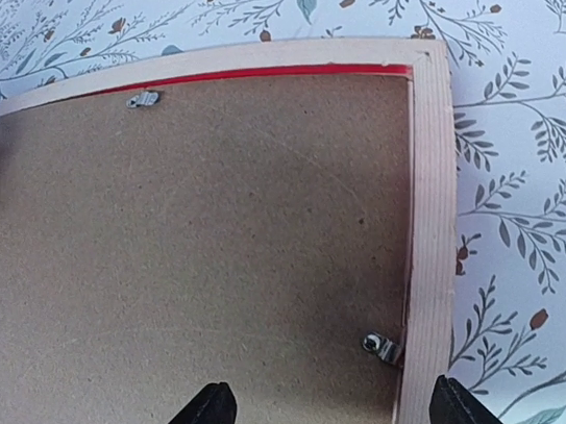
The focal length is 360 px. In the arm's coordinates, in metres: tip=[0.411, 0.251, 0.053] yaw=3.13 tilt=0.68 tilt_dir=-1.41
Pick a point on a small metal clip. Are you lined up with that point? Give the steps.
Small metal clip: pixel (147, 98)
Going straight down, the gripper lands at: (343, 376)
Offset right in the image ≈ -0.094 m
Offset up in the image ≈ 0.128 m
Image right, in the arm's axes = (cos(yaw), sin(yaw)) = (cos(3.13), sin(3.13)) = (-1.000, 0.012)
Image up, in the arm's axes = (-sin(yaw), cos(yaw)) = (-0.012, -1.000)
Move = offset right × image right + offset up × image up = -0.094 × (-1.000, 0.012) + 0.128 × (-0.012, -1.000) = (0.092, -0.129) m
Target = tip + move = (0.411, 0.251) + (0.092, -0.129) = (0.503, 0.122) m
Distance to move = √(0.092² + (-0.129)²) = 0.158 m
Lined up (within 0.02 m)? 0.158 ≥ 0.02, so no
